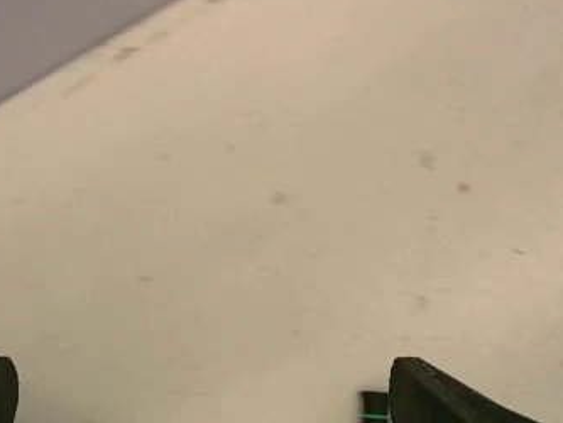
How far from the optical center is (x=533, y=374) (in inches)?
13.56

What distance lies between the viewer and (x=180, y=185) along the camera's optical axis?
395mm

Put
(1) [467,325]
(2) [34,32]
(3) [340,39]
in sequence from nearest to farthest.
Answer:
1. (1) [467,325]
2. (3) [340,39]
3. (2) [34,32]

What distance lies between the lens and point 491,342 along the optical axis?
0.351m

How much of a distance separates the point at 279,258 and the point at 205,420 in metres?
0.101

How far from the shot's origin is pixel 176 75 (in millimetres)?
413

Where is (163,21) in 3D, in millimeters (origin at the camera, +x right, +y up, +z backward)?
(-74, 117, -422)

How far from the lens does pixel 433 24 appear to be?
1.306 feet

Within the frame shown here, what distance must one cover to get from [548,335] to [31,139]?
1.063 feet

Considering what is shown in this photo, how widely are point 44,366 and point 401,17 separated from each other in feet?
0.958

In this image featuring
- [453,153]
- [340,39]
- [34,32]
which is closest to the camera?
[453,153]

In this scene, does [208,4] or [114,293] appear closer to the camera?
[114,293]

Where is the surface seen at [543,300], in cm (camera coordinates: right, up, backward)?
(13.6, -4.7, -35.3)

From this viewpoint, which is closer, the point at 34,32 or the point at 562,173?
the point at 562,173

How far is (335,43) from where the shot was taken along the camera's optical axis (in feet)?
1.324

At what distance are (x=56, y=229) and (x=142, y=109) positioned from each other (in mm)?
91

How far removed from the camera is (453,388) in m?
0.118

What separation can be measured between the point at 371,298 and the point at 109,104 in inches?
7.86

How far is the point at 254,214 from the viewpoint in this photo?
385mm

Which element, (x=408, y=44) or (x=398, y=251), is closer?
(x=398, y=251)

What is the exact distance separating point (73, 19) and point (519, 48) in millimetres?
271

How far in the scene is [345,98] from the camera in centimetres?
39.5

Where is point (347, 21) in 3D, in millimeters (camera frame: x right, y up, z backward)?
(37, 110, -406)
